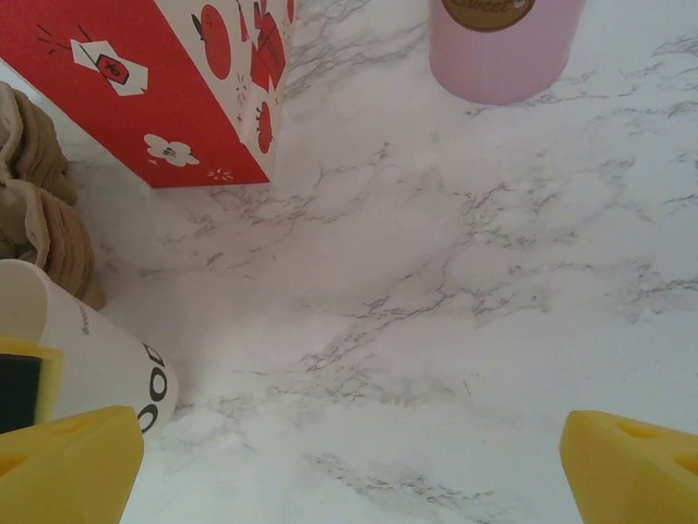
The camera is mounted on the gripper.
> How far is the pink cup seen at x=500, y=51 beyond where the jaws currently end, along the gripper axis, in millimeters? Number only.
241
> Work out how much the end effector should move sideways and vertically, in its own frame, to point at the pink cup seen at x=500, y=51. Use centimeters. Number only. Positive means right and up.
[9.5, 8.3]
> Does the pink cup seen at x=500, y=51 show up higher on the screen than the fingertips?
yes
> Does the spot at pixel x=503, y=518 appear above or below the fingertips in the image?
below
